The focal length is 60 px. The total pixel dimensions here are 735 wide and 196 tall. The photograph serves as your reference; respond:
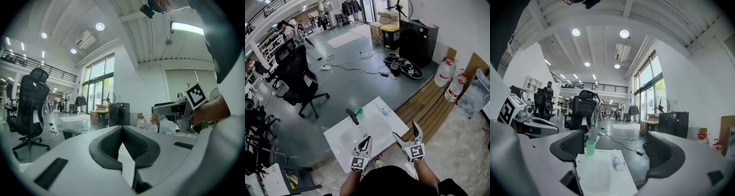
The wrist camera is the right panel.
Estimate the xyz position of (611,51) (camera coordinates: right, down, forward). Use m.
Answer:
(-0.078, -4.279, 5.044)

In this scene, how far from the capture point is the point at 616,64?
588.0 cm

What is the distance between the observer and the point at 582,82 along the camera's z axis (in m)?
7.76

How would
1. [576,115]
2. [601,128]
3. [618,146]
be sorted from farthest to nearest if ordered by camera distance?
[601,128], [618,146], [576,115]

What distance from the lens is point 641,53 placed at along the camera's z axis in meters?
3.90

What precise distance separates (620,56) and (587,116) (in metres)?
5.70

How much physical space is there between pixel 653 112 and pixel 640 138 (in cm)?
200.4

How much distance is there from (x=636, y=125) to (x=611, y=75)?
20.017ft

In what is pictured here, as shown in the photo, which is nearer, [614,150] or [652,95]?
[614,150]

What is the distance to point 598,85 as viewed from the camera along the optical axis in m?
7.27

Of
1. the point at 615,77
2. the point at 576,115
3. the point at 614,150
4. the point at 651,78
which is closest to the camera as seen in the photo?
the point at 614,150

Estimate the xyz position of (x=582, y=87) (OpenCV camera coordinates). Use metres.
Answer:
(-3.734, -1.309, 7.326)

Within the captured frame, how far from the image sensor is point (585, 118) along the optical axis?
1.20 meters

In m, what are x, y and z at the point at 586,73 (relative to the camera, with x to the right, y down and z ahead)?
(-3.094, -2.885, 6.974)

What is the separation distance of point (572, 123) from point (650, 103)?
150.27 inches

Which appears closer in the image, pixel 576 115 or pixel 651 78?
pixel 576 115

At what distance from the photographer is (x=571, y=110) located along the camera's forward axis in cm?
299.2

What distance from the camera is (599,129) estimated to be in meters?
2.64

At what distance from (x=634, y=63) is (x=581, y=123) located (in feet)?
19.31

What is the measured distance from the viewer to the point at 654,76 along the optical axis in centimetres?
332.5

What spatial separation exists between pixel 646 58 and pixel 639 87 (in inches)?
94.63

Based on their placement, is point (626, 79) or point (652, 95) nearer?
point (652, 95)

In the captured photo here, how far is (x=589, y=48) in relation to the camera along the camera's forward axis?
4845 millimetres
